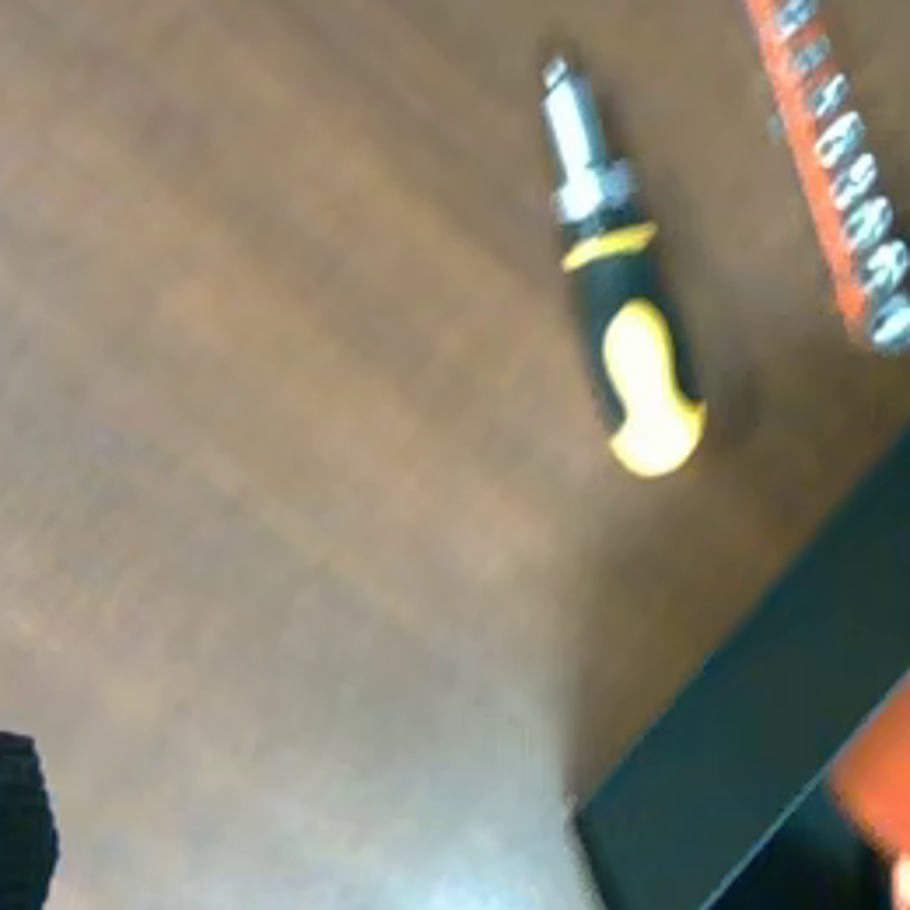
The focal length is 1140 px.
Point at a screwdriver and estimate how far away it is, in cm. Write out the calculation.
Pixel: (635, 348)
Endpoints: (558, 56), (670, 472)
Apparent span = √((670 - 558)² + (472 - 56)²) = 431 px
Real span ≈ 12.1 cm
Depth = focal length × real span / apparent span = 1140 × 12.1 / 431 = 32.0 cm
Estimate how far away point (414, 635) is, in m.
0.34
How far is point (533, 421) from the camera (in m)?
0.34
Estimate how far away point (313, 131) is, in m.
0.32
